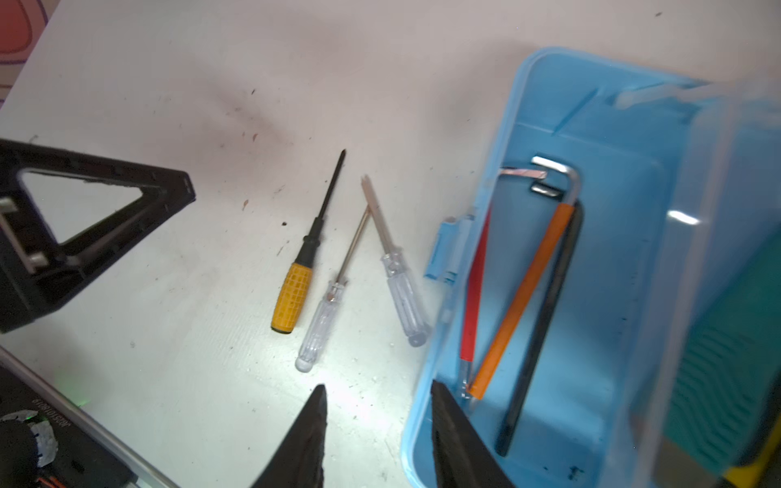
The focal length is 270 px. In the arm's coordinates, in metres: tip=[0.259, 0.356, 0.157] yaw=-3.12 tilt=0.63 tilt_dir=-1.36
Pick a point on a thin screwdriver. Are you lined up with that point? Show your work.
Thin screwdriver: pixel (321, 326)
Going straight down, the gripper lands at: (394, 332)
Gap right in the picture ≈ -0.062 m
Gap up in the picture ≈ 0.006 m
Picture right, in the arm's axes = (cos(yaw), sin(yaw)) = (cos(-3.12), sin(-3.12)) = (-1.000, -0.022)
Picture up, in the arm's axes = (-sin(yaw), cos(yaw)) = (0.022, -1.000)
Move = gap right × picture right + gap up × picture up = -0.062 × (-1.000, -0.022) + 0.006 × (0.022, -1.000) = (0.062, -0.005) m
Goal = tip + move = (0.259, 0.356) + (0.062, -0.005) = (0.321, 0.351) m
Distance to move = √(0.062² + (-0.005)²) = 0.062 m
Lined up (within 0.02 m)? 0.062 ≥ 0.02, so no
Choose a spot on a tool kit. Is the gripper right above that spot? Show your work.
Tool kit: pixel (630, 195)
Going straight down, the gripper lands at: (394, 332)
Gap right in the picture ≈ 0.194 m
Gap up in the picture ≈ 0.104 m
Picture right, in the arm's axes = (cos(yaw), sin(yaw)) = (cos(-3.12), sin(-3.12)) = (-1.000, -0.022)
Picture up, in the arm's axes = (-sin(yaw), cos(yaw)) = (0.022, -1.000)
Move = gap right × picture right + gap up × picture up = 0.194 × (-1.000, -0.022) + 0.104 × (0.022, -1.000) = (-0.192, -0.108) m
Goal = tip + move = (0.259, 0.356) + (-0.192, -0.108) = (0.067, 0.248) m
Distance to move = √((-0.192)² + (-0.108)²) = 0.220 m
Lined up (within 0.02 m)? 0.220 ≥ 0.02, so no
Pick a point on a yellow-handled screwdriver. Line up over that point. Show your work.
Yellow-handled screwdriver: pixel (294, 290)
Going straight down, the gripper lands at: (394, 332)
Gap right in the picture ≈ -0.082 m
Gap up in the picture ≈ 0.035 m
Picture right, in the arm's axes = (cos(yaw), sin(yaw)) = (cos(-3.12), sin(-3.12)) = (-1.000, -0.022)
Picture up, in the arm's axes = (-sin(yaw), cos(yaw)) = (0.022, -1.000)
Move = gap right × picture right + gap up × picture up = -0.082 × (-1.000, -0.022) + 0.035 × (0.022, -1.000) = (0.083, -0.033) m
Goal = tip + move = (0.259, 0.356) + (0.083, -0.033) = (0.342, 0.323) m
Distance to move = √(0.083² + (-0.033)²) = 0.089 m
Lined up to begin with (within 0.02 m)? 0.089 ≥ 0.02, so no
